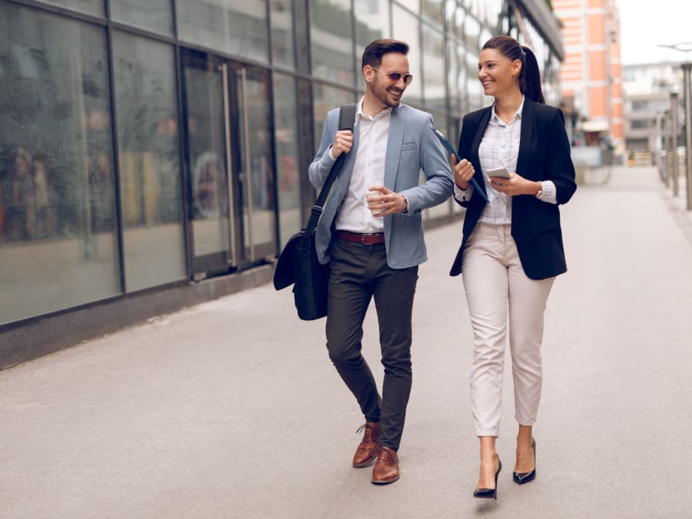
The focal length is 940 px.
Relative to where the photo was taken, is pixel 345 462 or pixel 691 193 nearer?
pixel 345 462

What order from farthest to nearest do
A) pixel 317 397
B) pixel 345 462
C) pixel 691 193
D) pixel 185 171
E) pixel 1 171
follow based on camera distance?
pixel 691 193 → pixel 185 171 → pixel 1 171 → pixel 317 397 → pixel 345 462

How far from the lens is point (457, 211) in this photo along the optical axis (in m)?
25.4

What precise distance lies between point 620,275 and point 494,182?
333 inches

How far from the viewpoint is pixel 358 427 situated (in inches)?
204

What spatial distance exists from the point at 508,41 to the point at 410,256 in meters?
1.04

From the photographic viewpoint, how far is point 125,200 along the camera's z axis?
29.7ft

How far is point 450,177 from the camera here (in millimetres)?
4298

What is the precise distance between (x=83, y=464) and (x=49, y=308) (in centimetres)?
334

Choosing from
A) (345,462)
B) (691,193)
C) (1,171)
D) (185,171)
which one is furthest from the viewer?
(691,193)

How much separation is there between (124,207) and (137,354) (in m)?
2.02

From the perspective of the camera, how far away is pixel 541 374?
4171 mm

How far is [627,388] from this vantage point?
599 centimetres

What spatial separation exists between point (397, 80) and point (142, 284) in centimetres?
575

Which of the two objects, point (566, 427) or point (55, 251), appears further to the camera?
point (55, 251)

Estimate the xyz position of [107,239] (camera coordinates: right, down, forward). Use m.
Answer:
(-2.21, -0.19, 8.70)

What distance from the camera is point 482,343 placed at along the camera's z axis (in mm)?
4017

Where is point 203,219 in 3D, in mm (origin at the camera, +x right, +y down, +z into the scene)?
(-1631, -454, 10735)

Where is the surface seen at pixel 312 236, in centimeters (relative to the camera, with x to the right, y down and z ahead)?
(-16, -11, 436)

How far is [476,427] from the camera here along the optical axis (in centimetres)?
398

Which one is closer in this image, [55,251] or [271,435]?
[271,435]

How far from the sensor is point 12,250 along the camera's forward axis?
7338 mm

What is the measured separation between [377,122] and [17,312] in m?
4.22
